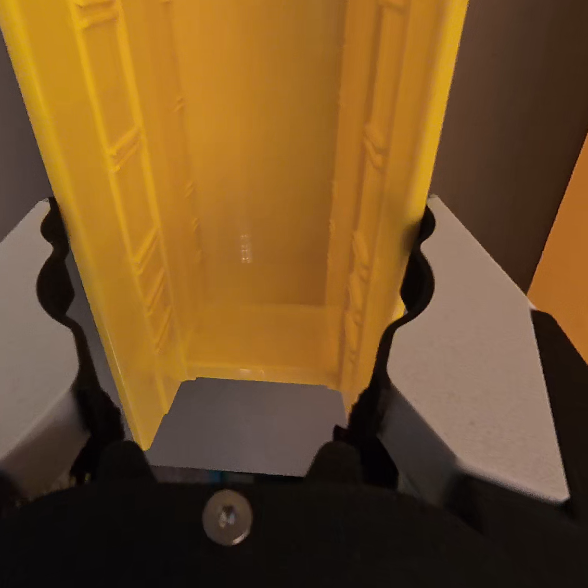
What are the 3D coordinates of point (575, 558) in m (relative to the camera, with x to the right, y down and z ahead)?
(0.032, 0.030, 0.061)

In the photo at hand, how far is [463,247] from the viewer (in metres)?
0.106

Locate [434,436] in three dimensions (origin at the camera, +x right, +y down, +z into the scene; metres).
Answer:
(0.020, 0.020, 0.070)

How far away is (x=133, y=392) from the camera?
0.171 meters

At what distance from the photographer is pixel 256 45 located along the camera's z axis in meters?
0.167

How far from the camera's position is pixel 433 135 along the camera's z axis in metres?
0.106

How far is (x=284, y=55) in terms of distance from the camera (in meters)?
0.171

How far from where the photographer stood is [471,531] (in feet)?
0.188

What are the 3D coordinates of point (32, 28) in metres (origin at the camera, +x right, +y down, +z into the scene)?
(-0.065, -0.066, 0.086)

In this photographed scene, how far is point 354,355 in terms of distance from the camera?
0.190m

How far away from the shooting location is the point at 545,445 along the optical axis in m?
0.071

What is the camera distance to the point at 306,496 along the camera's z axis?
0.058m
